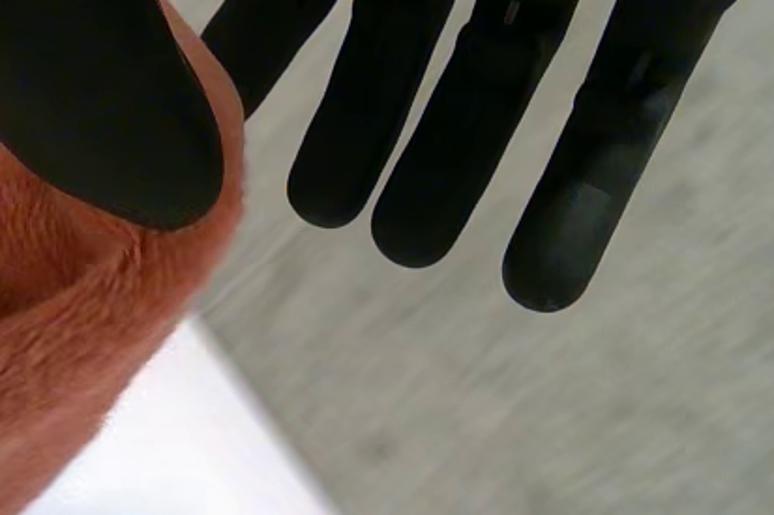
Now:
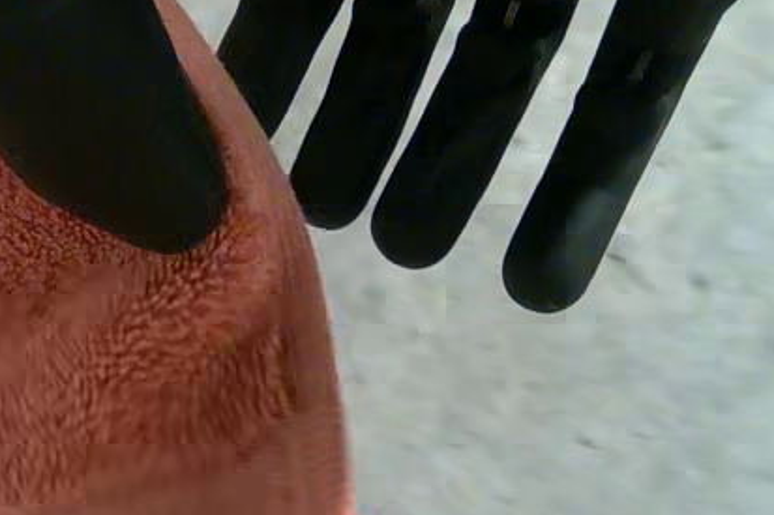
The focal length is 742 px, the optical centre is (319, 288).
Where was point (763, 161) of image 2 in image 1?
out of view
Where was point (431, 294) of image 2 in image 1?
[748, 192]
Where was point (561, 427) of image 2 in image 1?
out of view
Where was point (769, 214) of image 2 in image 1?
out of view
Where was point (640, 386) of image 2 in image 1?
out of view
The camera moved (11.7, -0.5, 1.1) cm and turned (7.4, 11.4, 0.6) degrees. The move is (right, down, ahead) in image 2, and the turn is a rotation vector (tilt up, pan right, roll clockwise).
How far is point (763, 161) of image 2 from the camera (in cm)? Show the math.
Match in image 1: out of view, so can't triangulate
Estimated depth ≈ 57.8 cm
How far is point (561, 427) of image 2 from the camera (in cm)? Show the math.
Match in image 1: out of view, so can't triangulate
Estimated depth ≈ 57.5 cm
